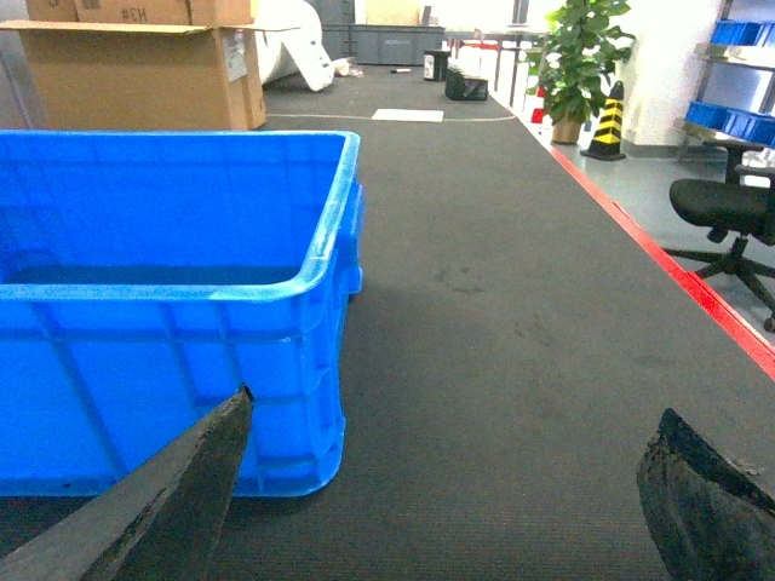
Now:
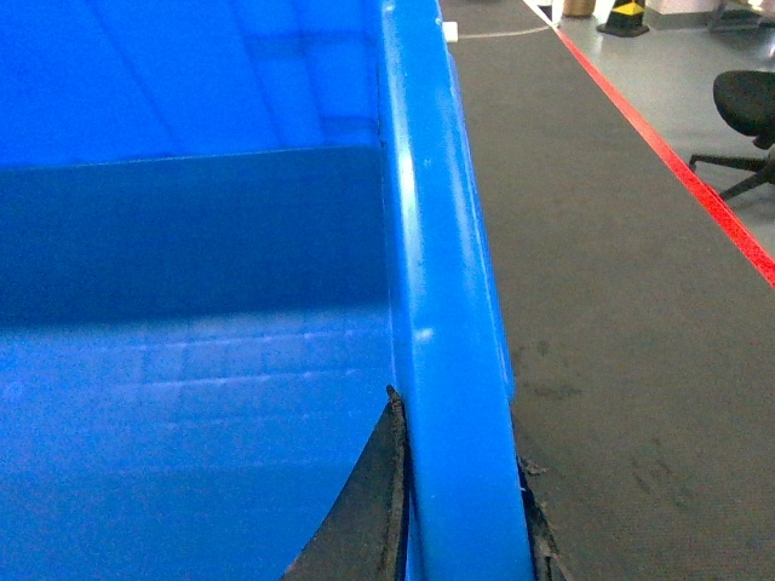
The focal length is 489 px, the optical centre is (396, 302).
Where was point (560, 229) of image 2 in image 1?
[495, 217]
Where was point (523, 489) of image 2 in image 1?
on the gripper
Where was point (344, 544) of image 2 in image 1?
on the gripper
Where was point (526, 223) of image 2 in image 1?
[469, 213]
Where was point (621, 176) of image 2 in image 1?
[552, 195]
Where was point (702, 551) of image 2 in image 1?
[553, 363]
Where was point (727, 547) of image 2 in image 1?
[571, 362]
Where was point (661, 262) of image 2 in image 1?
[569, 236]
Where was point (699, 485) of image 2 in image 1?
[561, 335]
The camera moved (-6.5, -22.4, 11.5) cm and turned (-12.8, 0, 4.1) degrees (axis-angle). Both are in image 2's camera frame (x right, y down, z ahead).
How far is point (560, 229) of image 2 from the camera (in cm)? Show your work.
In image 1: (495, 217)
Lens distortion: small
Corrected for the turn = (495, 217) rotated by (12.8, 0, -4.1) degrees = (491, 90)
Parallax in y = 90 - 229 = -139 px
Pixels from centre = 90 - 302 = -212 px
Depth = (focal length · move down - pixels from centre · move ahead) / parallax = (489 · (-22.4) - (-212) · 11.5) / (-139) = (-10953.6 - (-2438)) / (-139) = -8515.6 / (-139) = 61.3 cm
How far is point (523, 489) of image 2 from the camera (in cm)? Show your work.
In image 1: it moves with the camera, so can't triangulate
Depth by eye ≈ 7.2 cm
